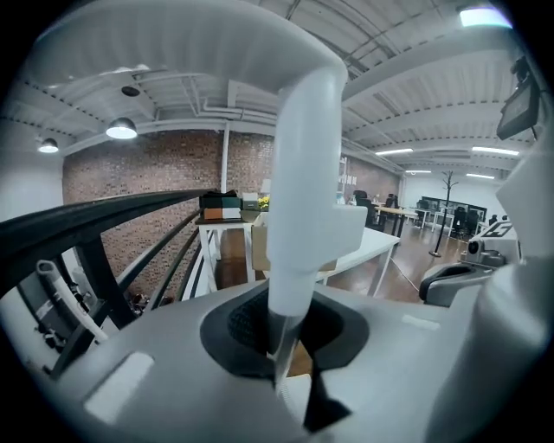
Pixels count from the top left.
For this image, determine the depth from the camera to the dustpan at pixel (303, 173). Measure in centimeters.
Roughly 5.4 cm from the viewpoint.
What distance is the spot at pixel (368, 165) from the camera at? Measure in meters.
Around 4.216 m.
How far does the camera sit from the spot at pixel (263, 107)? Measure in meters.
2.419 m.
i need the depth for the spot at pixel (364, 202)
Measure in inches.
Estimated at 99.0 in.
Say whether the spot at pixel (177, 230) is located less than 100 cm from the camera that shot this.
Yes
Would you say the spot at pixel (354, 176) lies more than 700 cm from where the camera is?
No
